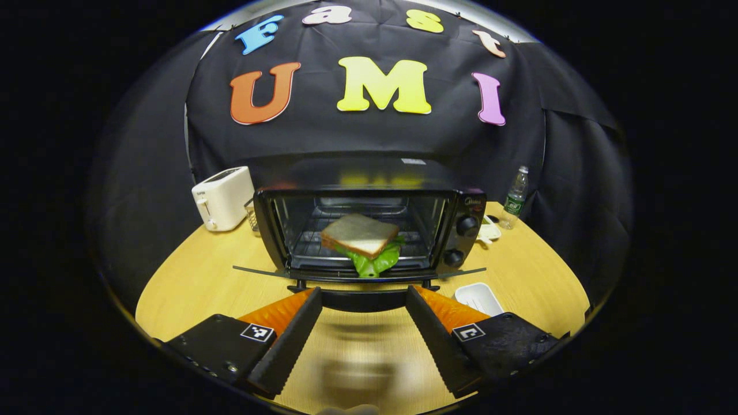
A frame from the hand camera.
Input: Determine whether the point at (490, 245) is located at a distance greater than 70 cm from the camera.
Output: no
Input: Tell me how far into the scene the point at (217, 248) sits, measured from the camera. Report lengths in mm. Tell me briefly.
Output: The depth of the point at (217, 248) is 365 mm.
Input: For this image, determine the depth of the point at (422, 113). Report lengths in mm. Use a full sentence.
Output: The point at (422, 113) appears at a camera distance of 552 mm.
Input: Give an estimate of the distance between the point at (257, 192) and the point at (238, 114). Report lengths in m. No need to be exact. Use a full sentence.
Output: The segment joining the point at (257, 192) and the point at (238, 114) has a length of 0.60 m.
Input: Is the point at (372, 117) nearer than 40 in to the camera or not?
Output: yes
